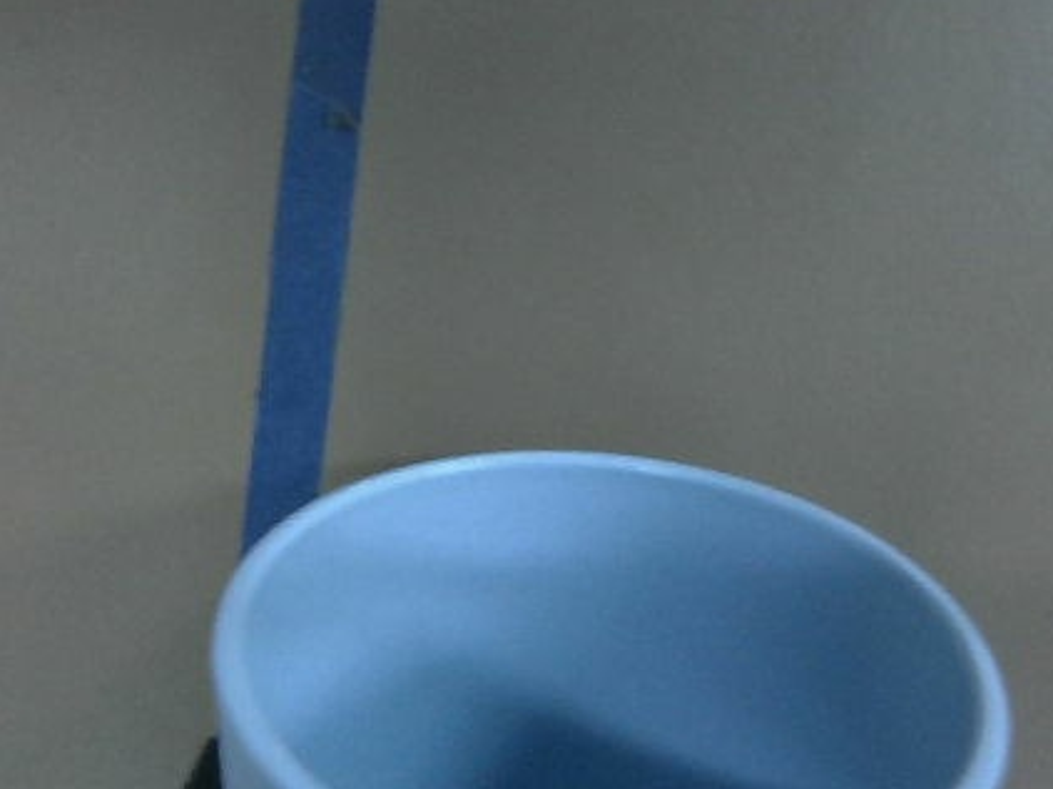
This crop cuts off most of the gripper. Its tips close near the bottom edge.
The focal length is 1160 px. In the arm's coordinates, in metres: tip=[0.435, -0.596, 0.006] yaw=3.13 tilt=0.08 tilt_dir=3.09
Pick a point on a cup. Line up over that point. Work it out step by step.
Cup: pixel (673, 700)
Going straight down, the gripper lands at: (564, 770)
Offset right in the image: about 0.015 m
Offset up in the image: about 0.011 m
Image right, in the arm's axes = (cos(yaw), sin(yaw)) = (cos(3.13), sin(3.13)) = (-1.000, 0.012)
Image up, in the arm's axes = (-sin(yaw), cos(yaw)) = (-0.012, -1.000)
Move = offset right * image right + offset up * image up = 0.015 * (-1.000, 0.012) + 0.011 * (-0.012, -1.000) = (-0.015, -0.011) m
Goal = tip + move = (0.435, -0.596) + (-0.015, -0.011) = (0.420, -0.607) m
Length of the move = sqrt((-0.015)^2 + (-0.011)^2) = 0.019 m
Already lined up (within 0.02 m)? 0.019 < 0.02, so yes
